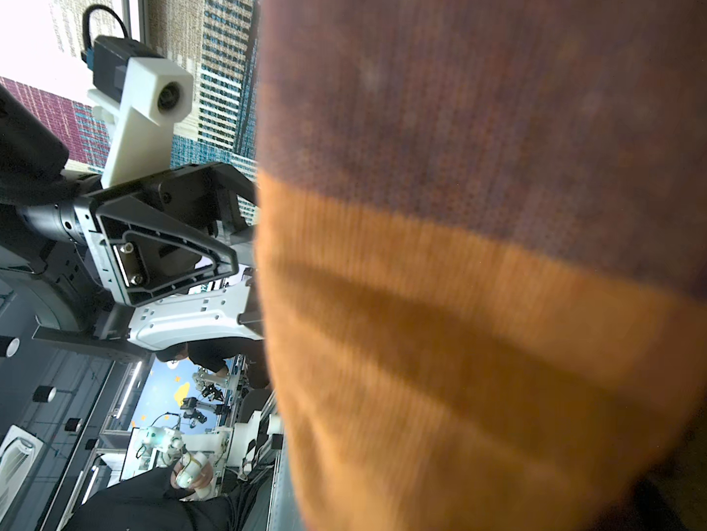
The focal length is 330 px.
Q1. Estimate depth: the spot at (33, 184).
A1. 249 mm

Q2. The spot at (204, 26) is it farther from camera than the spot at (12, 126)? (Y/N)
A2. Y

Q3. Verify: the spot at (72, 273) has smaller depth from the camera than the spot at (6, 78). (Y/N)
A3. Y

